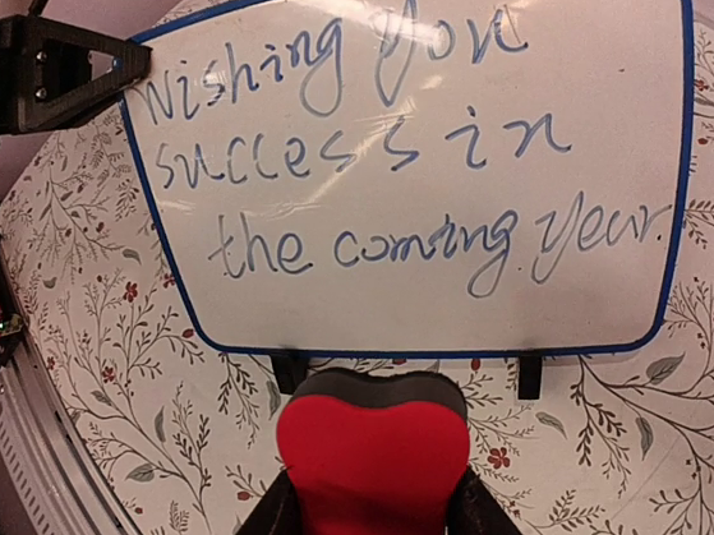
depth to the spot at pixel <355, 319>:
9.9 in
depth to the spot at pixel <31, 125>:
7.3 in
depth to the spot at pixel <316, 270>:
9.4 in
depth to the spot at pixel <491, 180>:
7.7 in
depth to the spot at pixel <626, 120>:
6.5 in
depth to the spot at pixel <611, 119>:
6.6 in
